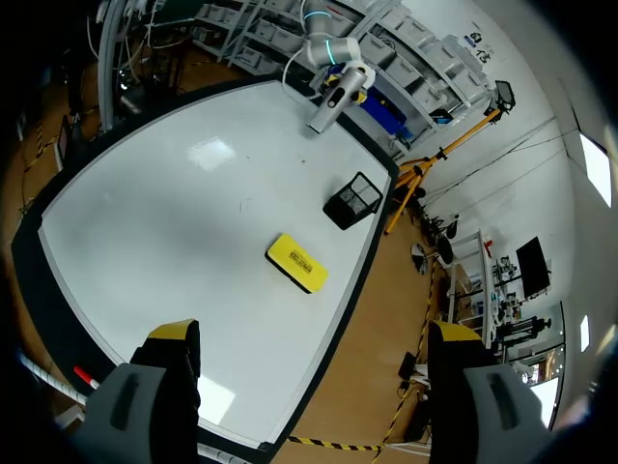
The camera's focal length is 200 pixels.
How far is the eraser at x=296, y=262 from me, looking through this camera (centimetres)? It's 33.6cm away.
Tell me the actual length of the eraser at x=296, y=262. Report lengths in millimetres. It comes to about 113mm.
